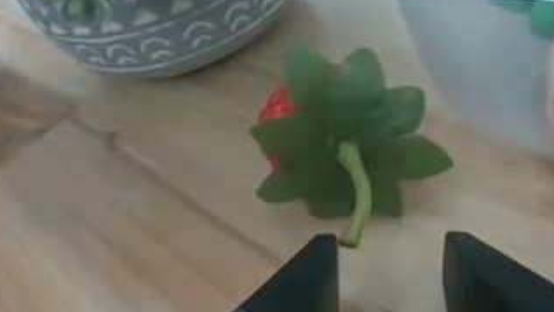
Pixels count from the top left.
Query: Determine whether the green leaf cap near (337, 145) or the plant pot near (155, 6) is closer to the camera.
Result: The green leaf cap is the nearer one.
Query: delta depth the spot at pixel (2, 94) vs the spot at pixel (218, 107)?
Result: Looks like 1.6 in.
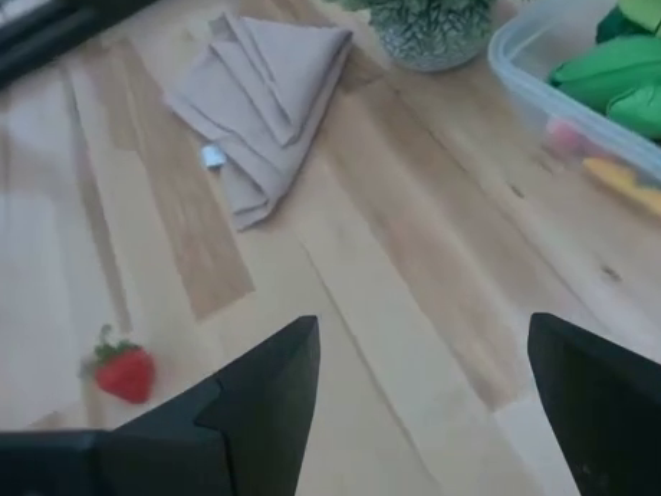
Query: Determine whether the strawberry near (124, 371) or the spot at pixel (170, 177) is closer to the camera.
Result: The strawberry near (124, 371) is the nearer one.
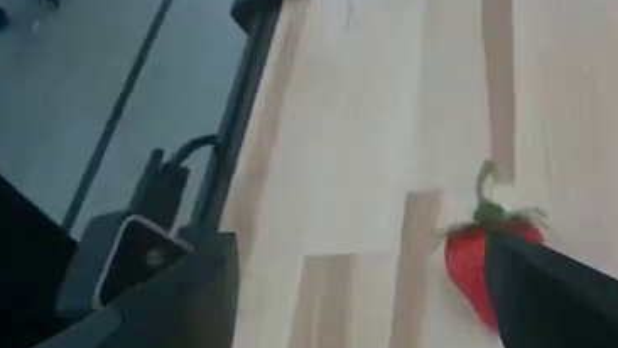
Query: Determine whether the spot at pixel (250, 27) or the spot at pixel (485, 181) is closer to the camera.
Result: The spot at pixel (485, 181) is the nearer one.
